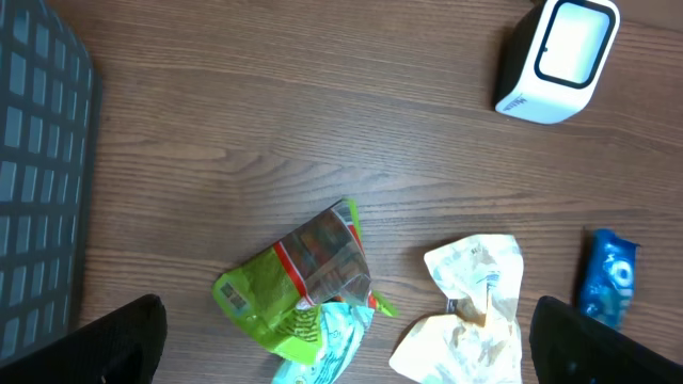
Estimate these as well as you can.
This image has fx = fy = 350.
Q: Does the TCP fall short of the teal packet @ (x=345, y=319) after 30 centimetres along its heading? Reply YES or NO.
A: NO
